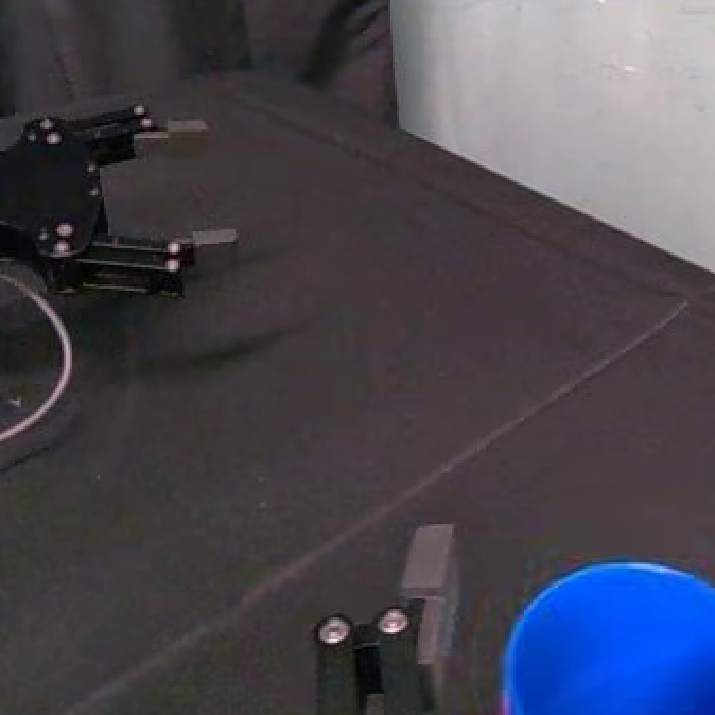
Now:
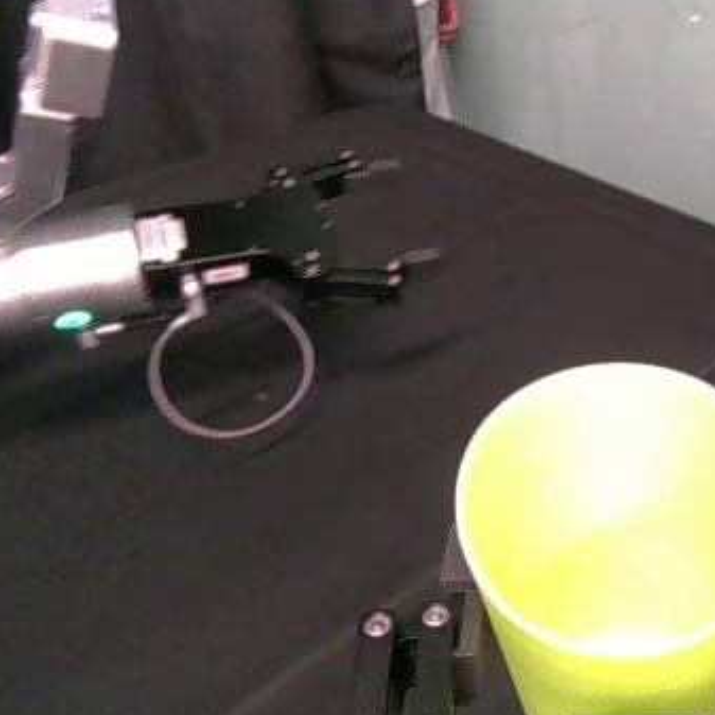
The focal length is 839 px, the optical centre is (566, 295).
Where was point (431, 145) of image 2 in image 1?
[288, 115]
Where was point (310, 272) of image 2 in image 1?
[61, 250]
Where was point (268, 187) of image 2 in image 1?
[25, 143]
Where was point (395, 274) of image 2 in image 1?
[175, 258]
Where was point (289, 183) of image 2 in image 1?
[54, 139]
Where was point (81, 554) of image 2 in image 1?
out of view
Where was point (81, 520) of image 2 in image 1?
out of view
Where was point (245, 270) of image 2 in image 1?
out of view
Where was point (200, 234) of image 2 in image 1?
out of view
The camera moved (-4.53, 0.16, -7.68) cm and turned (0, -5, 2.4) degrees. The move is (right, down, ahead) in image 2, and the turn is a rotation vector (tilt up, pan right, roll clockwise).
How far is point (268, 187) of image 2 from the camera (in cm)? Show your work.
In image 1: (25, 143)
Lens distortion: too large to triangulate
Depth by eye: about 46.6 cm
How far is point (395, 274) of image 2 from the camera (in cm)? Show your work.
In image 1: (175, 258)
Lens distortion: small
With the camera's turn undone = (175, 258) rotated by (0, 5, -2.4) degrees = (260, 274)
Disparity in x = 260 - 395 = -135 px
Pixels from centre = 260 - 566 = -306 px
Depth = (focal length * move right - pixels from centre * move ahead) / disparity = (839 * (-4.53) - (-306) * (-7.68)) / (-135) = (-3800.67 - 2350.08) / (-135) = -6150.75 / (-135) = 45.6 cm
